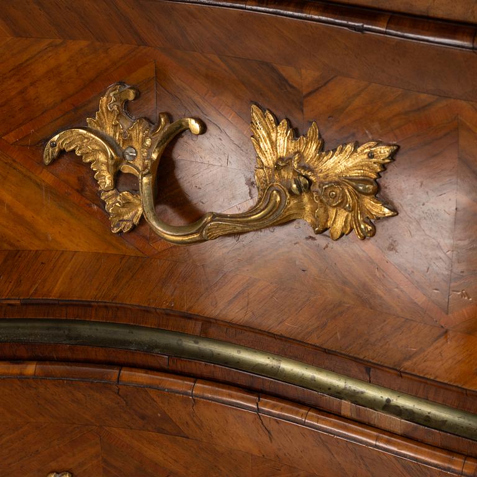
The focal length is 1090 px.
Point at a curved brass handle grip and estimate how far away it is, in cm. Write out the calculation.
Position in the image: (277, 172)
Endpoints: (46, 148), (394, 212)
Span in the image = sqrt((394 - 46)^2 + (212 - 148)^2) = 354 px
Actual span ≈ 17.5 cm
Distance from the camera = focal length * actual span / span in the image = 1090 * 17.5 / 354 = 53.9 cm
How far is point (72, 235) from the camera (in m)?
0.609
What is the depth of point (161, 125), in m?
0.565
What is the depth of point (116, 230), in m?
0.593
